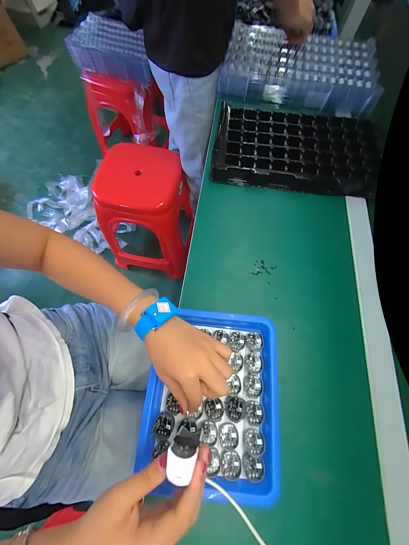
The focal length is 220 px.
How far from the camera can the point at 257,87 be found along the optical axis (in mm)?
539

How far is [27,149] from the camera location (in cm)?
132.1

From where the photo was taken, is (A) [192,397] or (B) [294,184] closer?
(A) [192,397]

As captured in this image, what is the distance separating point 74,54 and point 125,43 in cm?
24.0

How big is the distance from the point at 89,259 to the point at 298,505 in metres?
0.408

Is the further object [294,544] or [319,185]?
[319,185]

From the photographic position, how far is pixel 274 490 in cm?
25.8

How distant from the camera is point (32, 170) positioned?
1297mm

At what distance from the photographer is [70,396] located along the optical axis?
339 mm

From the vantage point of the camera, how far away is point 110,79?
0.917 m

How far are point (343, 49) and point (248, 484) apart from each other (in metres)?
0.918

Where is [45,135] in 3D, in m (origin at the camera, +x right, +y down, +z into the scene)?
(-0.934, -0.807, 1.302)

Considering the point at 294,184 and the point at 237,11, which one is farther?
the point at 237,11

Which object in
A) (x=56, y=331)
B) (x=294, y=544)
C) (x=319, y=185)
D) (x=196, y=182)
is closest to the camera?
(x=294, y=544)

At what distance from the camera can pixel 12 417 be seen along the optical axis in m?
0.258

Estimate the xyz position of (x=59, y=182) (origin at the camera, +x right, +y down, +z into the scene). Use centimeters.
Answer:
(-81.4, -50.4, 123.9)

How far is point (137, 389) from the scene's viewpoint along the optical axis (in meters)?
0.453

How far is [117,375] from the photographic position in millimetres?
439

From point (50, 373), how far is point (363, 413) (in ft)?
1.471

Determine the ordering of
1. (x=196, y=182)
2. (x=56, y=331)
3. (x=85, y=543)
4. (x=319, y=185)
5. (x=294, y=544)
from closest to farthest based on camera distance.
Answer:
(x=85, y=543) < (x=294, y=544) < (x=56, y=331) < (x=319, y=185) < (x=196, y=182)

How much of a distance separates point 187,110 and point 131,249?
72.8 cm

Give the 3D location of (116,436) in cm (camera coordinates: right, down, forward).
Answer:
(-15.1, 28.2, 37.9)

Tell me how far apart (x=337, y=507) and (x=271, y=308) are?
0.254m
